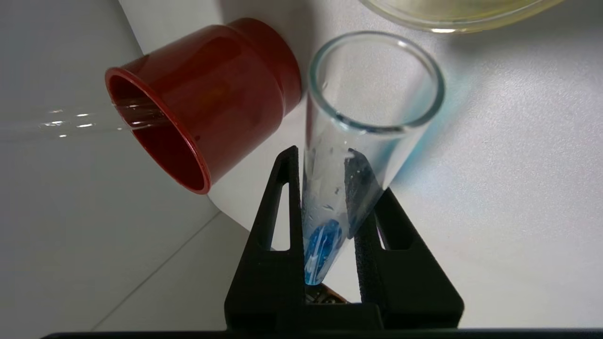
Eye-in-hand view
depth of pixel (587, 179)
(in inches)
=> 5.0 in, roughly.
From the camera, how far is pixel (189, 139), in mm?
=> About 142 mm.
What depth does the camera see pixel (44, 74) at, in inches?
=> Approximately 10.8 in.
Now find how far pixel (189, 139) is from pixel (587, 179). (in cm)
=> approx 17.5 cm
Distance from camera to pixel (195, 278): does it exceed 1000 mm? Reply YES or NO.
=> NO
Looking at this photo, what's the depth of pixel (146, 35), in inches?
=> Its depth is about 11.8 in.
